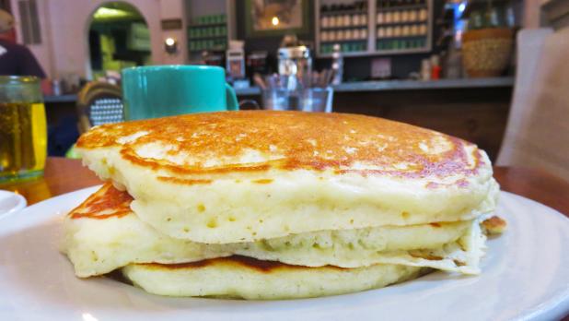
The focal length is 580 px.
How long is the pancake @ [287, 173]? Answer in millimeters. Roughly is fine. Answer: 178 millimeters
which is nearer, the teal mug or the pancake @ [287, 173] Answer: The pancake
